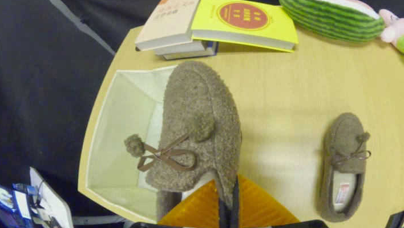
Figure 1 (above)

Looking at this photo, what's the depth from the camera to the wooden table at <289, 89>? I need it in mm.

390 mm

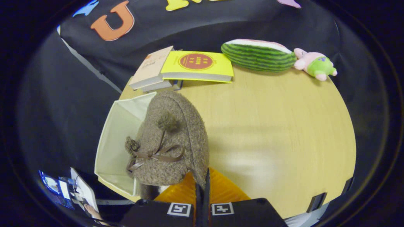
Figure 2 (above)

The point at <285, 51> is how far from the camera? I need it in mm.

331 mm

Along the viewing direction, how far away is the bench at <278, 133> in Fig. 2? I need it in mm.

317 mm

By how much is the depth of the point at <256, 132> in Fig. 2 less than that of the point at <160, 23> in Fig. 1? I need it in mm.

130 mm

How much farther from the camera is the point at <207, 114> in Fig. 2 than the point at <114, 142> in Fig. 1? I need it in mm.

58 mm

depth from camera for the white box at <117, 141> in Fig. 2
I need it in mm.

347 mm

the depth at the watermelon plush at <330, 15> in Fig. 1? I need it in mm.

309 mm

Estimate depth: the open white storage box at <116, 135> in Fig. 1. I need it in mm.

369 mm

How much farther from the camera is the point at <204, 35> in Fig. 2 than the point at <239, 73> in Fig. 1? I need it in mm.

124 mm

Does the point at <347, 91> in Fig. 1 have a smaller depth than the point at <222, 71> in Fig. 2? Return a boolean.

True

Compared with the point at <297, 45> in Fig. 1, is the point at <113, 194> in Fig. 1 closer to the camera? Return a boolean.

True

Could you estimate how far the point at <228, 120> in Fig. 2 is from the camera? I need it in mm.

387 mm

